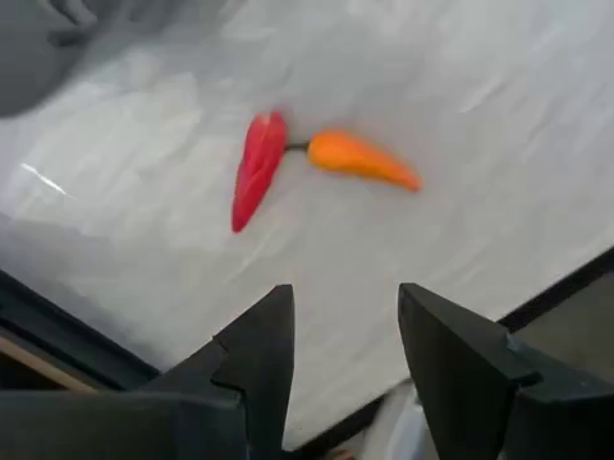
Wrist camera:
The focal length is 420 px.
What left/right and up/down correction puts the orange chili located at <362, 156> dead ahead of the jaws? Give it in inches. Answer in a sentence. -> Shift 0.5 inches to the right and 1.1 inches up.
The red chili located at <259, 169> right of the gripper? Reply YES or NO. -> NO.
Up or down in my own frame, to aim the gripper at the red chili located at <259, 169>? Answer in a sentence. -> For pointing at the red chili located at <259, 169>, the required vertical shift in gripper coordinates is up.
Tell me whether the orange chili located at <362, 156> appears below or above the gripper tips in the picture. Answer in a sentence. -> The orange chili located at <362, 156> appears above the gripper tips in the picture.
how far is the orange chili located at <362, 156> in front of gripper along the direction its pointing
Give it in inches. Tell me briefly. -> About 2.8 inches along the axis.
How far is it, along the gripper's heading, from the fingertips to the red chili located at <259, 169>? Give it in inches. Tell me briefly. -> 2.7 inches forward.
